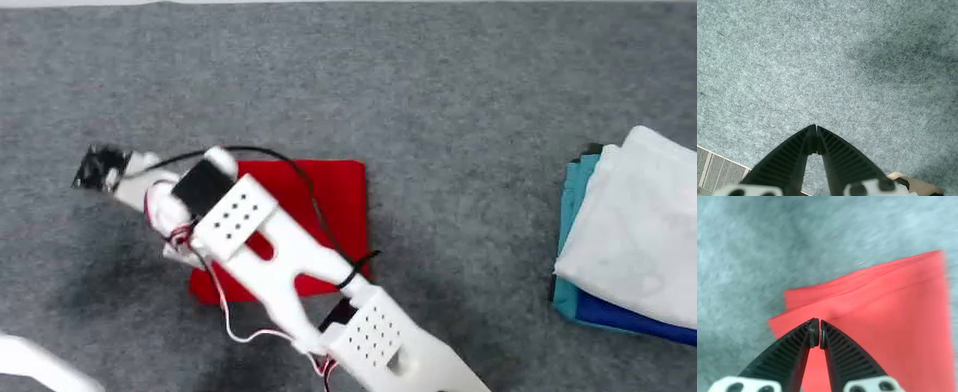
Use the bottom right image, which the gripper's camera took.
the point at (855, 210) depth value - 16.1 cm
depth reading for the point at (760, 226) - 15.8 cm
front-most of the point at (815, 325), the point at (822, 260) - The point at (815, 325)
the folded red shirt near (884, 319) camera range - 17.8 cm
estimated 3D distance, the folded red shirt near (884, 319) to the point at (928, 255) - 7.4 cm
distance from camera to the point at (865, 321) - 17.8 cm
camera range to the point at (760, 273) - 16.7 cm
